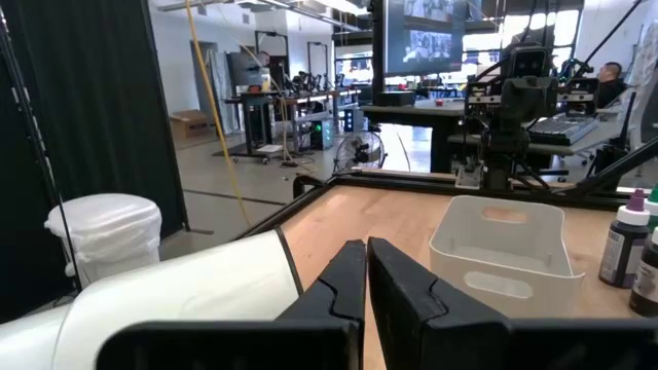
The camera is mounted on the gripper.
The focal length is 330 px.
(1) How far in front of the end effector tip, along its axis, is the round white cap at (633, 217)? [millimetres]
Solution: 244 mm
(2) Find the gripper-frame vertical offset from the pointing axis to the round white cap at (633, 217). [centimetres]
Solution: Down: 10.2 cm
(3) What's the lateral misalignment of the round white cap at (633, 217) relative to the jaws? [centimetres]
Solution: Right: 33.0 cm
